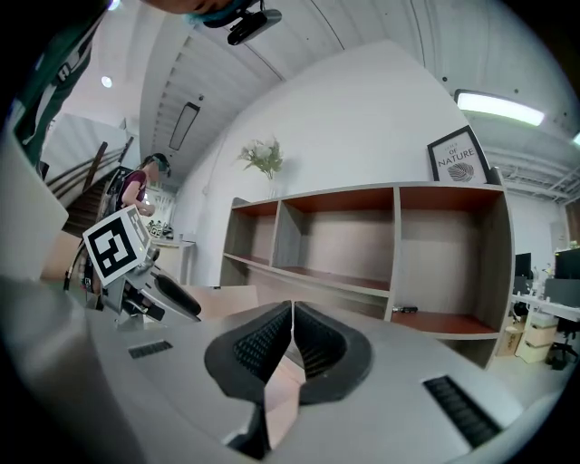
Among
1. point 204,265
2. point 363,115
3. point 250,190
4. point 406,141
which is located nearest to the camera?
point 406,141

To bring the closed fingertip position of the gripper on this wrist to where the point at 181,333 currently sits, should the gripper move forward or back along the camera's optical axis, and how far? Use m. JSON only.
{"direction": "back", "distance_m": 0.059}

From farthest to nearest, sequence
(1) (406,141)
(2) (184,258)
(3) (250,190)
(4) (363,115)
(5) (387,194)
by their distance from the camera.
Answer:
1. (2) (184,258)
2. (3) (250,190)
3. (4) (363,115)
4. (1) (406,141)
5. (5) (387,194)

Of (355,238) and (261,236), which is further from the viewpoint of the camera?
(261,236)

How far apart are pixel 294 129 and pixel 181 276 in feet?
5.854

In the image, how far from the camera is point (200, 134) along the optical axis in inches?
59.63

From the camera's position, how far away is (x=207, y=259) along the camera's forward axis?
935mm

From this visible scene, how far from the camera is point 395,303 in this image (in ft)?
0.951

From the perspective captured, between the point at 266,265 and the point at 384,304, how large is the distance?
1.164 feet

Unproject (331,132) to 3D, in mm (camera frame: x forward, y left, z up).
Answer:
(496, -157, 423)

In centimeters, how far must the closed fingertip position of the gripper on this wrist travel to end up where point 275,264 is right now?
29.8

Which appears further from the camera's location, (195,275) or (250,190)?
(195,275)

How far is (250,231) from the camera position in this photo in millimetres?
664

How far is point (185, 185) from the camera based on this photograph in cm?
217.9

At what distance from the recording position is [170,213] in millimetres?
2794

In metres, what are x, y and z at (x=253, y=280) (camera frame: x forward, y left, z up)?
(0.608, 0.191, -0.225)

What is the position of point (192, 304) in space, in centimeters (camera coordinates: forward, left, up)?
(18.2, 16.9, -11.9)

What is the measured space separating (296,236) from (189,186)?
2325mm

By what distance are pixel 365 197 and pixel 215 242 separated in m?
0.952

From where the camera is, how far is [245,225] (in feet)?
2.097

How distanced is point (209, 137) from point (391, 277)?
8.114 feet

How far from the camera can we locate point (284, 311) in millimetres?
91

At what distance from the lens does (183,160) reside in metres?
1.999

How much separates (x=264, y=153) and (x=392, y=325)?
60.9 cm

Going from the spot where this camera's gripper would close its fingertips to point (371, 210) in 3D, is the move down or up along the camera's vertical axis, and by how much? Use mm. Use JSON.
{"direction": "up", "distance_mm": 118}

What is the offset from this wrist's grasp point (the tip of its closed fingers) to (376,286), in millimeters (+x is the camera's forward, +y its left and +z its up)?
(147, -181, -62)

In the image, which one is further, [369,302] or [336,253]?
[336,253]
